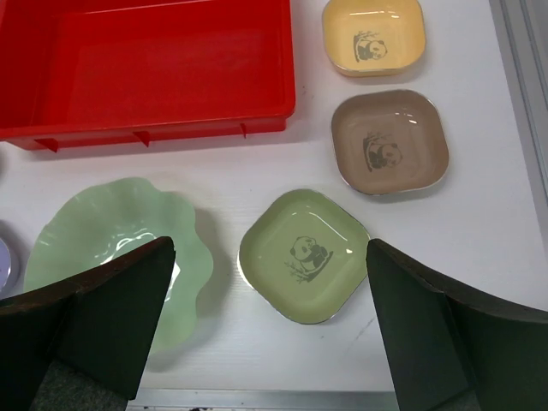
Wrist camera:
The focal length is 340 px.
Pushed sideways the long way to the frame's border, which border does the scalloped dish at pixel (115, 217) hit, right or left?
right

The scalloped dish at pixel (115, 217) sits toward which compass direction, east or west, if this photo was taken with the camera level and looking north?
west

